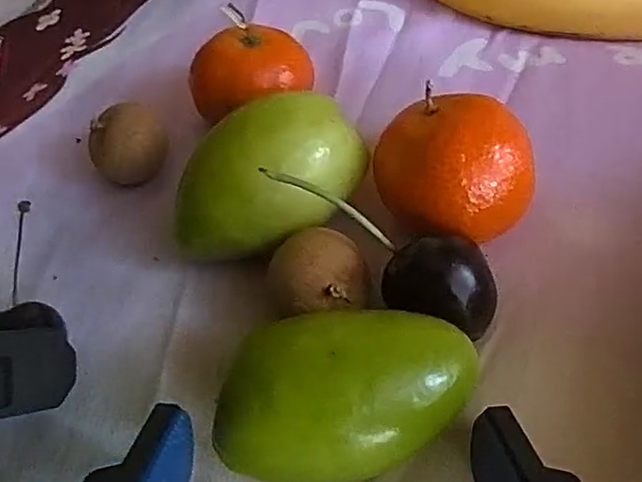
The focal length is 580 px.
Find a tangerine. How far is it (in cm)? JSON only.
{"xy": [454, 164], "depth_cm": 13.1}
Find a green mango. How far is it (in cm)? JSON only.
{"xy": [328, 399], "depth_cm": 10.8}
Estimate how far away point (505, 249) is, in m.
0.15
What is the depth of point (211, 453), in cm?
13.1
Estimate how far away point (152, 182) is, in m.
0.18
